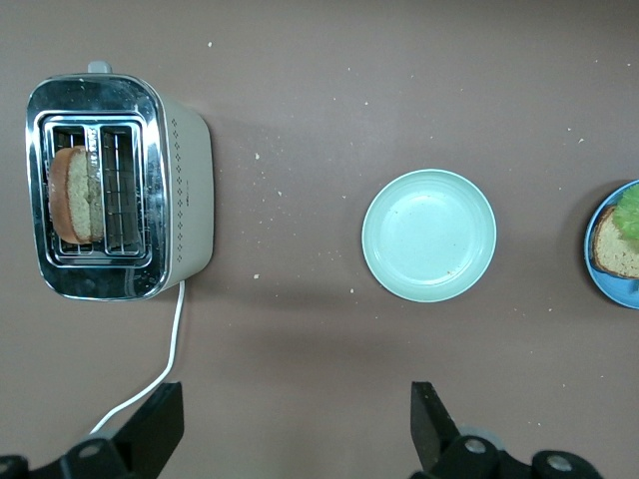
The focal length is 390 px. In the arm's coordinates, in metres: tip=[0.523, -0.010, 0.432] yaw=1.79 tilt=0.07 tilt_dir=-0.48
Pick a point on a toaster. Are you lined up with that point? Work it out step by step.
Toaster: at (147, 145)
Going straight down, the gripper lands at: (329, 244)
Offset right in the picture ≈ -0.186 m
Offset up in the picture ≈ 0.135 m
Picture right, in the arm's axes = (cos(yaw), sin(yaw)) = (cos(1.79), sin(1.79)) = (-0.217, 0.976)
Picture up, in the arm's axes = (-sin(yaw), cos(yaw)) = (-0.976, -0.217)
Move = offset right × picture right + offset up × picture up = -0.186 × (-0.217, 0.976) + 0.135 × (-0.976, -0.217) = (-0.091, -0.211) m
Goal = tip + move = (0.523, -0.010) + (-0.091, -0.211) = (0.432, -0.221) m
Distance to move = √((-0.091)² + (-0.211)²) = 0.230 m
Lined up (within 0.02 m)? 0.230 ≥ 0.02, so no
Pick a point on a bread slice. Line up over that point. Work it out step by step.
Bread slice: at (74, 187)
Going straight down, the gripper lands at: (329, 244)
Offset right in the picture ≈ -0.252 m
Offset up in the picture ≈ 0.092 m
Picture right, in the arm's axes = (cos(yaw), sin(yaw)) = (cos(1.79), sin(1.79)) = (-0.217, 0.976)
Picture up, in the arm's axes = (-sin(yaw), cos(yaw)) = (-0.976, -0.217)
Move = offset right × picture right + offset up × picture up = -0.252 × (-0.217, 0.976) + 0.092 × (-0.976, -0.217) = (-0.035, -0.266) m
Goal = tip + move = (0.523, -0.010) + (-0.035, -0.266) = (0.488, -0.276) m
Distance to move = √((-0.035)² + (-0.266)²) = 0.268 m
Lined up before the move (within 0.02 m)? 0.268 ≥ 0.02, so no
